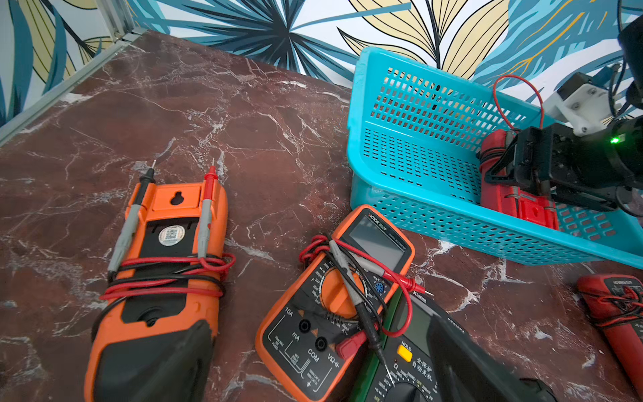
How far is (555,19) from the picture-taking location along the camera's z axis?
391mm

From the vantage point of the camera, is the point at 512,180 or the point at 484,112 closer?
the point at 512,180

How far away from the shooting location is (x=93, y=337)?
0.16 metres

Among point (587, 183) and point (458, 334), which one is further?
point (587, 183)

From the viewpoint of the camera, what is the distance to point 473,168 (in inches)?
16.40

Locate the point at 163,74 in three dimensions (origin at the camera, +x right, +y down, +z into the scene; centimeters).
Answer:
(-25.4, -18.9, 36.4)

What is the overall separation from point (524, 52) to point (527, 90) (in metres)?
0.09

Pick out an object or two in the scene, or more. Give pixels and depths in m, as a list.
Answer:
- red multimeter (521, 205): 0.280 m

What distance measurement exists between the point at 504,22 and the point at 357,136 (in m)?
0.41

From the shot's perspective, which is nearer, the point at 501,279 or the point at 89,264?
the point at 89,264

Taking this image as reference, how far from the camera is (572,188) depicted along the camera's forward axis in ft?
0.83

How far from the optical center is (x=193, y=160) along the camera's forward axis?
29.2 cm

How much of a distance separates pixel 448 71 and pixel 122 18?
642mm

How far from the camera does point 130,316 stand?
6.31 inches

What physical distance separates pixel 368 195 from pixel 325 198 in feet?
0.27

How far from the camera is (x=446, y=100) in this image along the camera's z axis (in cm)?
36.5

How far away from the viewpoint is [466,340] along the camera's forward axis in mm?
76

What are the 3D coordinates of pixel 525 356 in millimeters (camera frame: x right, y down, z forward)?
(235, 169, 258)
